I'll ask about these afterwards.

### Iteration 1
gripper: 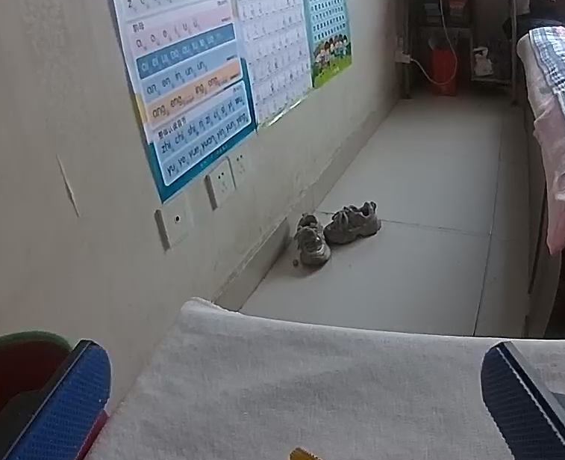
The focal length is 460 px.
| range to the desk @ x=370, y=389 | 40 centimeters |
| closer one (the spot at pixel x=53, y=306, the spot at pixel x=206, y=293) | the spot at pixel x=53, y=306 |
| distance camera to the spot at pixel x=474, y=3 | 232 centimeters |

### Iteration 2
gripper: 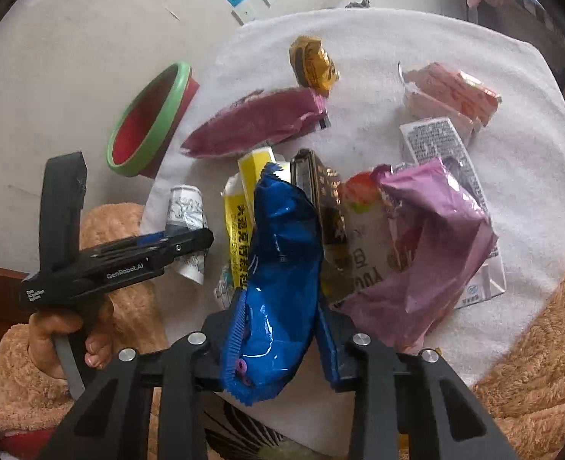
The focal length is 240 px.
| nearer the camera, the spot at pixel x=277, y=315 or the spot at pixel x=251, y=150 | the spot at pixel x=277, y=315 |
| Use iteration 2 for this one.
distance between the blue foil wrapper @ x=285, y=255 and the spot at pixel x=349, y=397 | 13 centimeters |
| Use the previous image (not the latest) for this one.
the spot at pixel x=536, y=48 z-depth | 150 centimeters |
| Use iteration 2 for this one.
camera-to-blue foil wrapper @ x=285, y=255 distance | 11 centimeters |
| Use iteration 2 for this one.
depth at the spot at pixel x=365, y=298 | 11 centimeters |
